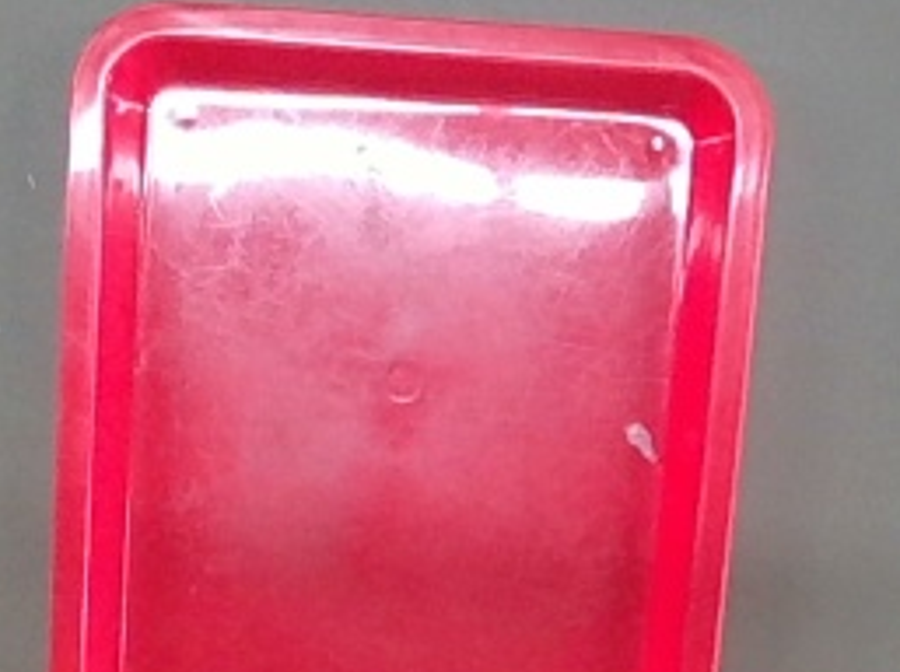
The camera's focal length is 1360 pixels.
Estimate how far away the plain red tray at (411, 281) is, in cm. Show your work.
Actual size ≈ 26.3 cm
Edges: (65, 421), (736, 465)
Apparent size = √((736 - 65)² + (465 - 421)²) = 672 px
Distance from the camera = focal length × actual size / apparent size = 1360 × 26.3 / 672 = 53.2 cm
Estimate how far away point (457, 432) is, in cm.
55.7
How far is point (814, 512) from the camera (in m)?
0.56
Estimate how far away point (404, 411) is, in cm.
55.6
